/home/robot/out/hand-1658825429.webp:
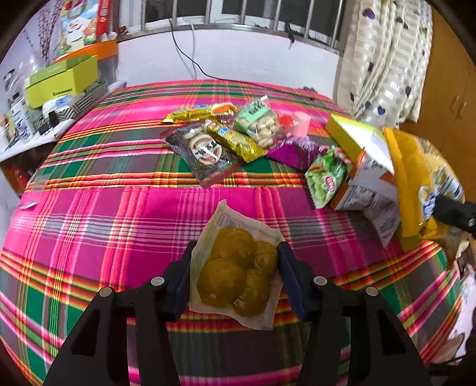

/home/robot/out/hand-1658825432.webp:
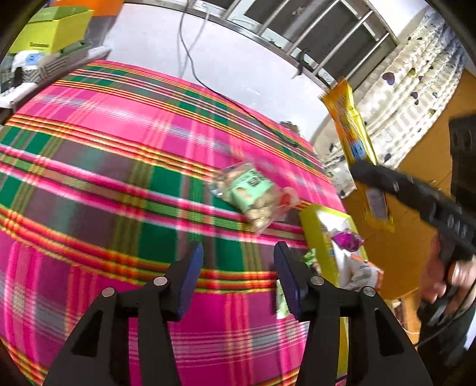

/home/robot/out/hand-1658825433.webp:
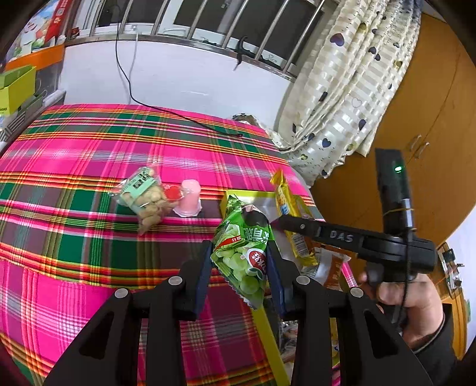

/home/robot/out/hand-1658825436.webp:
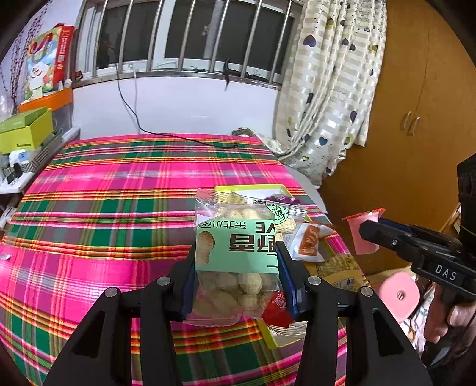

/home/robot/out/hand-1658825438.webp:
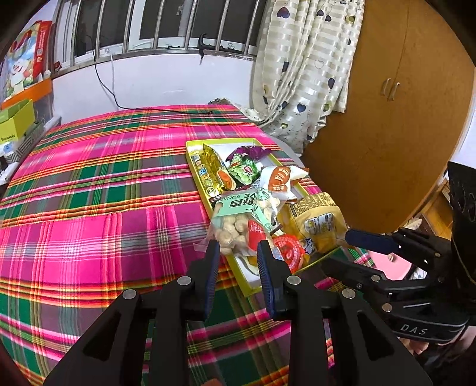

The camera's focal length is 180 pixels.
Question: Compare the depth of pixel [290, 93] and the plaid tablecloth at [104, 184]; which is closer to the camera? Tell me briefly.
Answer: Looks like the plaid tablecloth at [104, 184].

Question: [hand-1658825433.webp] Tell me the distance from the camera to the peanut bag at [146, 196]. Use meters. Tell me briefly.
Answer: 0.194 m.

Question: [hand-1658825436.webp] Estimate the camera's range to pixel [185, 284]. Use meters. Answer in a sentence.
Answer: The camera is 0.076 m from pixel [185, 284].

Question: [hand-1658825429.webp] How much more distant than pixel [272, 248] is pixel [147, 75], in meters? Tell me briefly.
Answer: Something like 0.497 m.

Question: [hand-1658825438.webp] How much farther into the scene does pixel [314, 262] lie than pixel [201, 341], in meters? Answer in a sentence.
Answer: Pixel [314, 262] is 0.049 m farther back.

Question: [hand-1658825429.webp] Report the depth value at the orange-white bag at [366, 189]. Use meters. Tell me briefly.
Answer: About 0.156 m from the camera.

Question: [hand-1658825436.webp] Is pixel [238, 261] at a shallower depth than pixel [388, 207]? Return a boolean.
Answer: True

